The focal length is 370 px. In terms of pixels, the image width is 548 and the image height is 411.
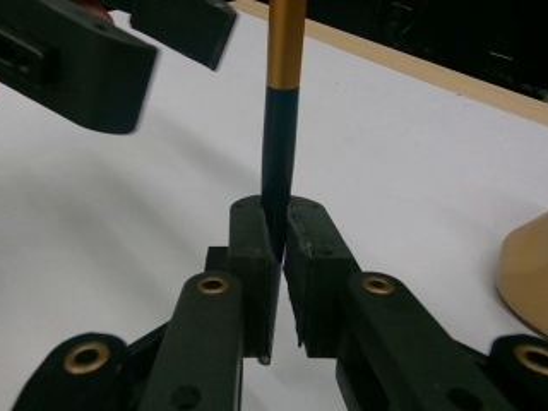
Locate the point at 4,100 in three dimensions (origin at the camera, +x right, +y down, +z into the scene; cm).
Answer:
(-23.5, -9.2, 30.3)

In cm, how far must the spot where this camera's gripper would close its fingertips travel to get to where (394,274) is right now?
11.6

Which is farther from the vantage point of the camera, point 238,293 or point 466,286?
point 466,286

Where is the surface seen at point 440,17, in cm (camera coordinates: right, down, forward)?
(75.1, -85.0, 174.2)

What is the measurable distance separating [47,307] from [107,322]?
0.032 meters

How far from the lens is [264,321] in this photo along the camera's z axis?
77 mm

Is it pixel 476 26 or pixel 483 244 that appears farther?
pixel 476 26

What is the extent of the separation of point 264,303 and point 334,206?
169 mm

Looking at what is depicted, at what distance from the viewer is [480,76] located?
185.7cm

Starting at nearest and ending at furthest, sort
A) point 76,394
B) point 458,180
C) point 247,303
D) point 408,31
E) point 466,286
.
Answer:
point 76,394, point 247,303, point 466,286, point 458,180, point 408,31

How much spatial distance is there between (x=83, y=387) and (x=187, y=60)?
0.382m

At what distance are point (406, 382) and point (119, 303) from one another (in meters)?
0.157

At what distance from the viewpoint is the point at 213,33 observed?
13.6 cm

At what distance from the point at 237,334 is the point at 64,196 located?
0.211m

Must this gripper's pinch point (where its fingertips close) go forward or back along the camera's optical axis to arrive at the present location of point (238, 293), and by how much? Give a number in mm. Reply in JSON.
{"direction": "back", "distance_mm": 45}

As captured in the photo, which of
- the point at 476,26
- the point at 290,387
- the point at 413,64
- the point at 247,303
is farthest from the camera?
the point at 476,26

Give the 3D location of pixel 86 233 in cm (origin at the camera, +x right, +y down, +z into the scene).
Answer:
(-10.8, 1.6, 20.5)

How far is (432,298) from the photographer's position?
0.639 ft

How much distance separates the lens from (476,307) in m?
0.193

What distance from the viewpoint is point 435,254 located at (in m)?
0.217

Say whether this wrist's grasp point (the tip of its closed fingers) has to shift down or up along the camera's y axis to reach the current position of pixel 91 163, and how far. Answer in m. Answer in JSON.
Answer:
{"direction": "up", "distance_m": 0.036}

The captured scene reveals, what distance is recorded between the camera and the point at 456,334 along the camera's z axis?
7.14 inches

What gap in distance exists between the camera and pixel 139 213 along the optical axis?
22.0 cm

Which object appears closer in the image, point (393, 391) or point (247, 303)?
point (393, 391)

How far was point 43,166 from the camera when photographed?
244 millimetres

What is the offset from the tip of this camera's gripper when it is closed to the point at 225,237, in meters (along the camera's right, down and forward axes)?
(-0.027, 0.012, 0.100)

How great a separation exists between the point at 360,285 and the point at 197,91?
11.91 inches
